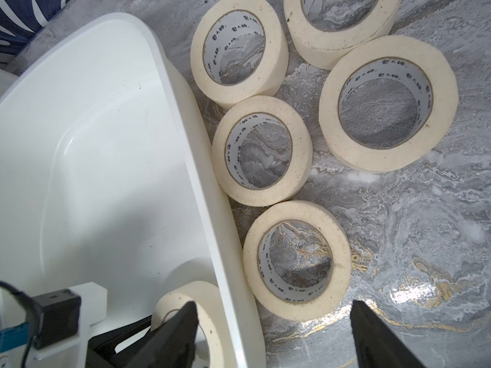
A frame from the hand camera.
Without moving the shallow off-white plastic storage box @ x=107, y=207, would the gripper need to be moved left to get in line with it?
Yes
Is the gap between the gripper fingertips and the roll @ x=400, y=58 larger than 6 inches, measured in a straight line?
Yes
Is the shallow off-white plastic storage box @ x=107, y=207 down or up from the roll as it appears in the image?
Down
